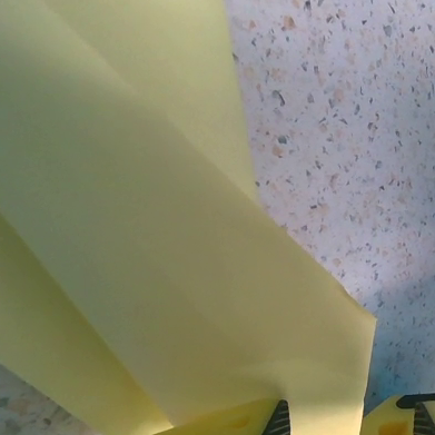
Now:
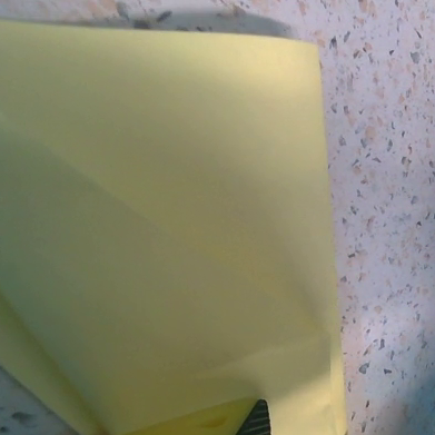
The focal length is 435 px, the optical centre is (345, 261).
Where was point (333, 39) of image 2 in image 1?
[307, 2]
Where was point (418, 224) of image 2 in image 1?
[381, 188]
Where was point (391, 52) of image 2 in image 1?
[363, 22]
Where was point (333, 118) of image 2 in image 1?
[303, 75]
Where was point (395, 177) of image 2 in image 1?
[361, 140]
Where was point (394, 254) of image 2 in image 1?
[355, 212]
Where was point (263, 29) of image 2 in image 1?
out of view
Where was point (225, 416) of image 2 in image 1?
on the gripper
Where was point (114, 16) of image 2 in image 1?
out of view
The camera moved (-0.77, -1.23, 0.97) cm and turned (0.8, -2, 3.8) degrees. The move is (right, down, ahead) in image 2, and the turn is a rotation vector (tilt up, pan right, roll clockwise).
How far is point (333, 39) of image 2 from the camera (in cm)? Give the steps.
In image 1: (307, 2)
Lens distortion: small
With the camera's turn undone = (307, 2) rotated by (-0.8, 2, -3.8) degrees = (306, 13)
Shift in x = 306 - 333 = -27 px
Pixels from centre = 306 - 345 = -39 px
Depth = (focal length * move right - pixels from centre * move ahead) / shift = (435 * (-0.77) - (-39) * 0.97) / (-27) = (-334.95 - (-37.83)) / (-27) = -297.12 / (-27) = 11.0 cm
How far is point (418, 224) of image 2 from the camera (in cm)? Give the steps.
In image 1: (381, 188)
Lens distortion: small
With the camera's turn undone = (381, 188) rotated by (-0.8, 2, -3.8) degrees = (391, 191)
Shift in y = 191 - 224 = -33 px
Pixels from centre = 191 - 261 = -70 px
Depth = (focal length * move down - pixels from centre * move ahead) / shift = (435 * (-1.23) - (-70) * 0.97) / (-33) = (-535.05 - (-67.9)) / (-33) = -467.15 / (-33) = 14.2 cm
